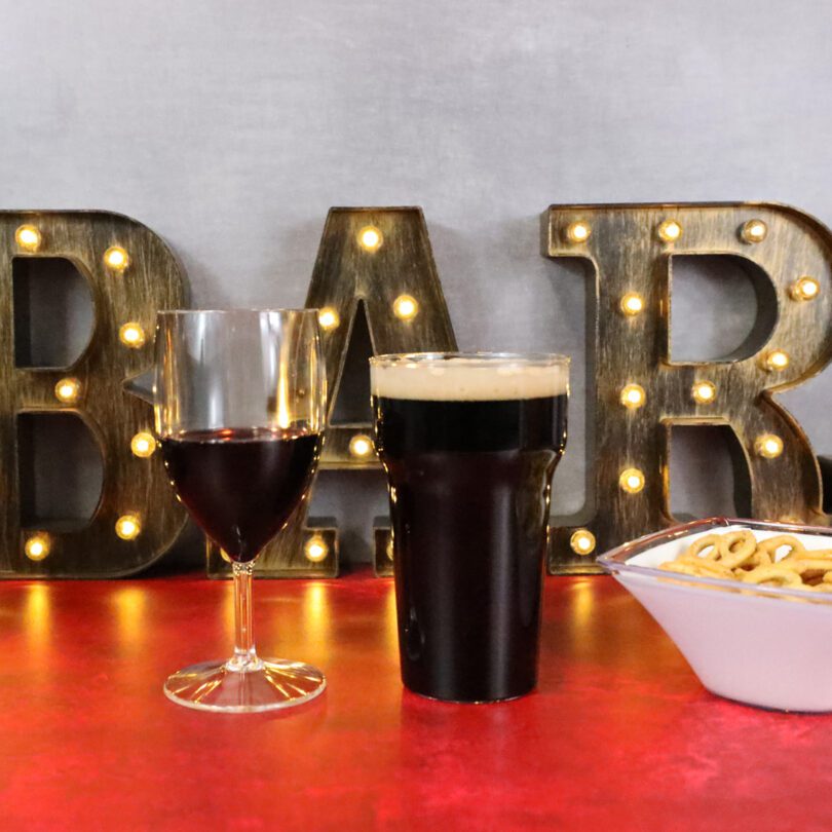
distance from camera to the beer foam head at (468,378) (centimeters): 70.8
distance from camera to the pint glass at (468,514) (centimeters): 71.2
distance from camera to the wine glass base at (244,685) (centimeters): 73.2
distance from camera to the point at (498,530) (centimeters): 71.6
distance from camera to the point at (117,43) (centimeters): 96.1
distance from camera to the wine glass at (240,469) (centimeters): 71.2
